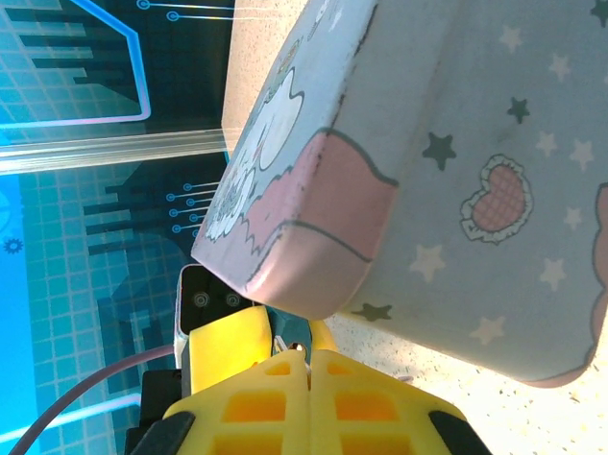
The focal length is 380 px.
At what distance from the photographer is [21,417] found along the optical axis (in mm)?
621

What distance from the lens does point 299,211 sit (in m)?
0.063

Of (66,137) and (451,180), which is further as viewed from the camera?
(66,137)

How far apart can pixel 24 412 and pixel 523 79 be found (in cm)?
82.6

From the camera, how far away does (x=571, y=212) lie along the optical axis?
7.8 centimetres

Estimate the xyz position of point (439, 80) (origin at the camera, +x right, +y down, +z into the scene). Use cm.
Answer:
(2.4, -2.6, 6.6)

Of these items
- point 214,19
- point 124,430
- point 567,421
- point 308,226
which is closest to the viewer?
point 308,226

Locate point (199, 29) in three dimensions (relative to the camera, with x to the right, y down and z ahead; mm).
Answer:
(-166, -315, 596)

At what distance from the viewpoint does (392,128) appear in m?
0.064

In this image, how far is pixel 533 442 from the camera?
0.557 ft

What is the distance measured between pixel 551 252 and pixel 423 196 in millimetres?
33

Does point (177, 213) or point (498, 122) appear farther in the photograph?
point (177, 213)

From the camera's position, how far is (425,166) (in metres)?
0.067

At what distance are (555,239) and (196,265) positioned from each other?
0.178 metres

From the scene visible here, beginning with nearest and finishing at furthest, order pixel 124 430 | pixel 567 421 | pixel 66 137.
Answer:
pixel 567 421
pixel 124 430
pixel 66 137

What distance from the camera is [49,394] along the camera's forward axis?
64.2 centimetres

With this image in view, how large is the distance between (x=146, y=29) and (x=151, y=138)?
11.00 inches

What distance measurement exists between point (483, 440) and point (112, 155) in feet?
2.697

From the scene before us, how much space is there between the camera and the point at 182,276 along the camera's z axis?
20.9cm

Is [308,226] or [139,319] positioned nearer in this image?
[308,226]

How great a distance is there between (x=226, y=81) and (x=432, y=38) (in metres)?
0.684

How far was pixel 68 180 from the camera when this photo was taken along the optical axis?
766 mm

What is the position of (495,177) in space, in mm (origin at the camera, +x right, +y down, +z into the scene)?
(37, -10, 72)
